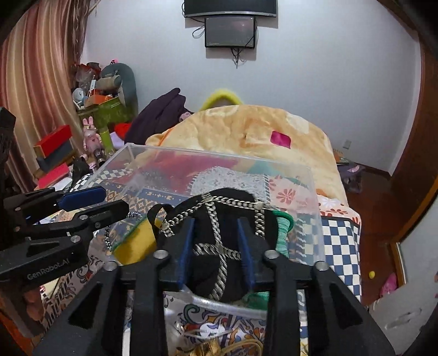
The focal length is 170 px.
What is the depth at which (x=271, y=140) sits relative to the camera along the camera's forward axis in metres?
0.606

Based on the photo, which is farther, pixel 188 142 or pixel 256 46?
pixel 256 46

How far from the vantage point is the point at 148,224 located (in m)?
0.165

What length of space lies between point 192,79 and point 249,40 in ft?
1.991

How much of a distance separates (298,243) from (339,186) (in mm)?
426

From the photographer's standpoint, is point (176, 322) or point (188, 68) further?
point (188, 68)

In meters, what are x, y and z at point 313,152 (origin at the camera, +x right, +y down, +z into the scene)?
(0.393, -0.114, 0.579)

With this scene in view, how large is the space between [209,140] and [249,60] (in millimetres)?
980

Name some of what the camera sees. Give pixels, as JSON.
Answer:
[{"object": "clear bin", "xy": [315, 208]}]

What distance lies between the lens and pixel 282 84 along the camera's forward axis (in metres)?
1.161

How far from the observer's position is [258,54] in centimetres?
104.5

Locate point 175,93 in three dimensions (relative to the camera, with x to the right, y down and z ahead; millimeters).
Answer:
(-222, -510, 870)

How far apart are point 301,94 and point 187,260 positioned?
1.535m

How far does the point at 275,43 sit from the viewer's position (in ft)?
3.088

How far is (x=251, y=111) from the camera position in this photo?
67.5cm

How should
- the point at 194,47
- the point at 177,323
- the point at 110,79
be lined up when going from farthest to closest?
the point at 110,79 → the point at 194,47 → the point at 177,323

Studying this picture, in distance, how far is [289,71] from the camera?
1.065 metres

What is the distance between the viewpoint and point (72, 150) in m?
0.834
